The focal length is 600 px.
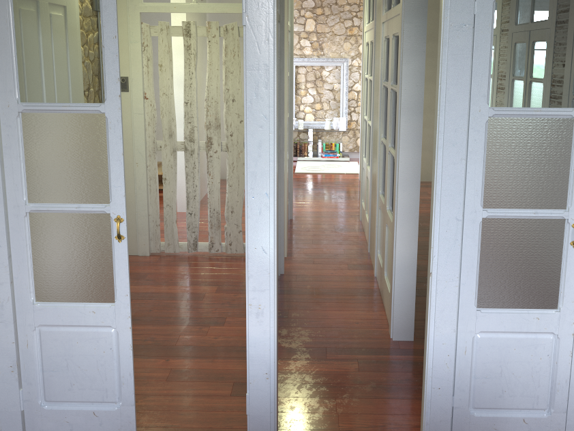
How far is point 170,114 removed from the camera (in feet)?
17.6

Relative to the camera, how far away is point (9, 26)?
2.44 meters

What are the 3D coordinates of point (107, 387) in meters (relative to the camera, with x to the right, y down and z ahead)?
(-0.81, 0.77, 2.85)

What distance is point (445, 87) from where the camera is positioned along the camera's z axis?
2416mm

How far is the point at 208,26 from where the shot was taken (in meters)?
5.15

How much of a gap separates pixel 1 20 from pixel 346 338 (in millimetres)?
2737

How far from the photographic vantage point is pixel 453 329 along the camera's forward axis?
2.67 meters

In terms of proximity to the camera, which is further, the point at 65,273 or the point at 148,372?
the point at 148,372

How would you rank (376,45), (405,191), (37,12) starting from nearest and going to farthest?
1. (37,12)
2. (405,191)
3. (376,45)

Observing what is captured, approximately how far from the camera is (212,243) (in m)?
5.65

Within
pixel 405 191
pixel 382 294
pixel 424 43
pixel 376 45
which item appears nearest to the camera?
pixel 424 43

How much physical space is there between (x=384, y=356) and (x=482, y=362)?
112cm

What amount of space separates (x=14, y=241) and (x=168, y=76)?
2925mm

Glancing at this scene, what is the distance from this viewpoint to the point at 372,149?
546cm

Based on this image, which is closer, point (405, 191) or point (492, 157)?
point (492, 157)

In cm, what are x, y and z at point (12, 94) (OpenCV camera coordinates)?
(-114, -50, 251)

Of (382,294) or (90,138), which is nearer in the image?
(90,138)

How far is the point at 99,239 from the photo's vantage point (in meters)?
2.67

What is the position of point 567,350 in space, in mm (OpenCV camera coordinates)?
(1239, 596, 2680)

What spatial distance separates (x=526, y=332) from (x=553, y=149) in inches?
32.1

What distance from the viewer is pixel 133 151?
17.8 feet

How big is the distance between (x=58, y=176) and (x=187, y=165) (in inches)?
113

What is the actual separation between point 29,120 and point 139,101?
2.82 metres
